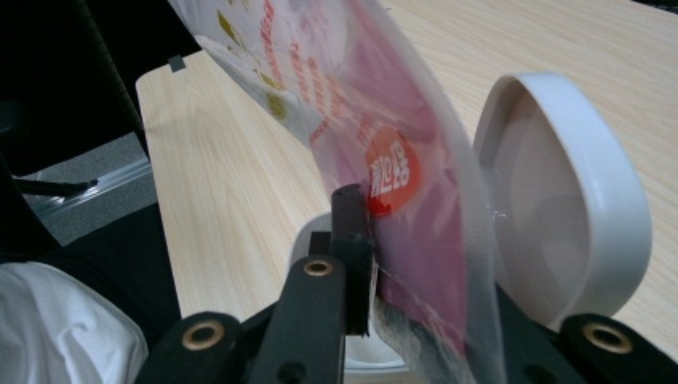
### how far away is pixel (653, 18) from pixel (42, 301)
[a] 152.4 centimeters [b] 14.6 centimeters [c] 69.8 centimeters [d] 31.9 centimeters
c

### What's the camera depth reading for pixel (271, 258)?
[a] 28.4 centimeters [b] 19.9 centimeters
a

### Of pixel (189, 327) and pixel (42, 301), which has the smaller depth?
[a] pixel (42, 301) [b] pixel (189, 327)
b

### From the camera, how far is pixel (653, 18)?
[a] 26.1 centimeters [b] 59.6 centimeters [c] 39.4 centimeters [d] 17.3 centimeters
c

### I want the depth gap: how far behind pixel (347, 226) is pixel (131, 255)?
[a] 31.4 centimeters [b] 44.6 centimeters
a

